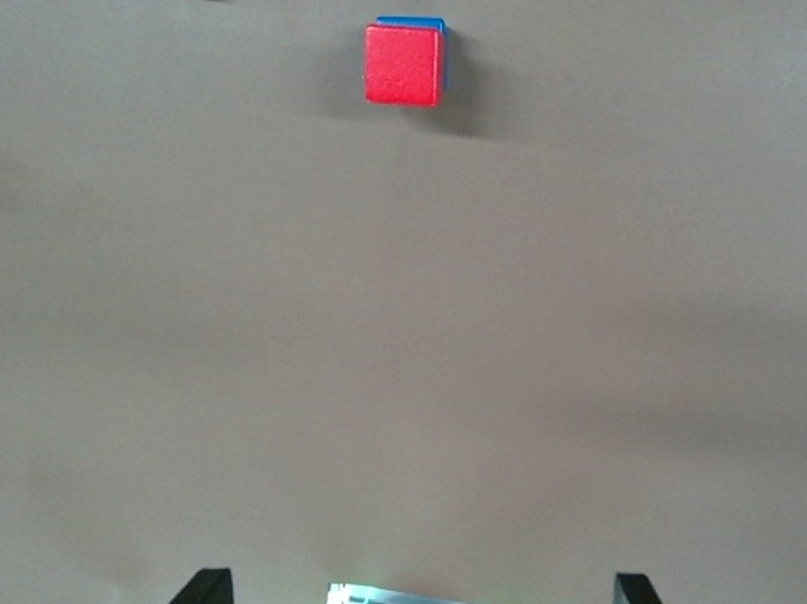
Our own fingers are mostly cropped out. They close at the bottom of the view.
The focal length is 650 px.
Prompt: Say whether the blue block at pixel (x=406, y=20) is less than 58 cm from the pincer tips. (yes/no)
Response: yes

